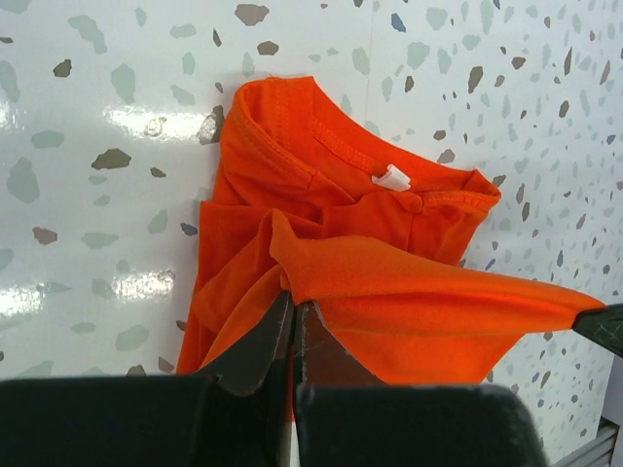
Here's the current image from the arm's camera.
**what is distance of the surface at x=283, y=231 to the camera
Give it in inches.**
6.7 in

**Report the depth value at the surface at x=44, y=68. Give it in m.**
0.182 m

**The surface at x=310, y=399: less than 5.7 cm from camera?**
yes

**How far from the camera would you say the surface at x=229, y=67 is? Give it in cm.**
22.3 cm

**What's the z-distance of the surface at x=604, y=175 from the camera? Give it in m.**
0.457 m

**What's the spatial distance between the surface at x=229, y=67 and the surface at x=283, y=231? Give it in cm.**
11.7 cm

